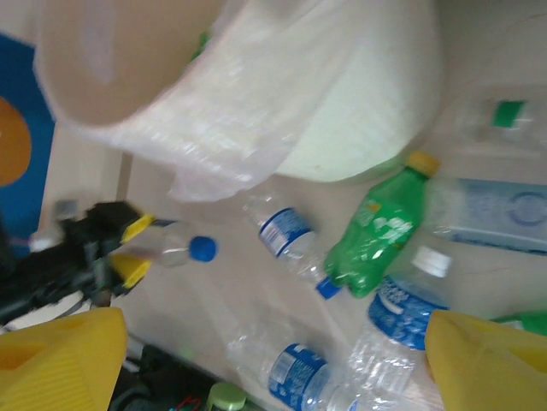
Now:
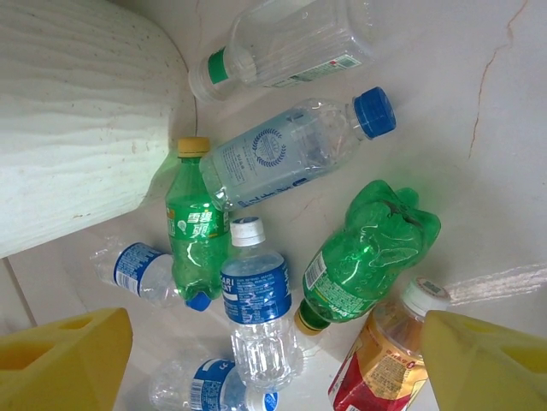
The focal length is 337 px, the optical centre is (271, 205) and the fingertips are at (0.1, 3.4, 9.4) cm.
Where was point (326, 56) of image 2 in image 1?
out of view
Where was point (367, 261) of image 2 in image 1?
out of view
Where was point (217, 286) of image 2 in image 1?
[370, 289]
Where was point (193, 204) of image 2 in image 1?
[400, 210]
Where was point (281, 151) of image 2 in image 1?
[540, 218]
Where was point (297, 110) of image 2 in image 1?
out of view
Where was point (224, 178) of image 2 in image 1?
[455, 208]
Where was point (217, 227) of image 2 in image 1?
[404, 241]
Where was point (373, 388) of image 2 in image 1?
out of view
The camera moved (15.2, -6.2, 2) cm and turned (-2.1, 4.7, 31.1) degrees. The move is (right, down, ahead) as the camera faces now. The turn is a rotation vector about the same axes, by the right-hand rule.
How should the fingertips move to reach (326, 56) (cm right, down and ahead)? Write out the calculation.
Same point in image 1: out of view, so can't triangulate
Estimated depth ≈ 21.5 cm
Right of the camera = (x - centre x) * depth / focal length = (326 - 271) * 21.5 / 337 = 3.5 cm
Down from the camera = (y - centre y) * depth / focal length = (56 - 205) * 21.5 / 337 = -9.5 cm
Offset = (right, down, depth) - fingertips = (3.5, -9.5, 21.5) - (0.1, 3.4, 9.4) = (3.4, -12.9, 12.1) cm
Is that point where the fingertips would close? no
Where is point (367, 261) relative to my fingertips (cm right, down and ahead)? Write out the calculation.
Same point in image 1: out of view, so can't triangulate
Estimated depth ≈ 23.1 cm
Right of the camera = (x - centre x) * depth / focal length = (367 - 271) * 23.1 / 337 = 6.6 cm
Down from the camera = (y - centre y) * depth / focal length = (261 - 205) * 23.1 / 337 = 3.8 cm
Offset = (right, down, depth) - fingertips = (6.6, 3.8, 23.1) - (0.1, 3.4, 9.4) = (6.5, 0.4, 13.7) cm
Is that point where the fingertips would close? no
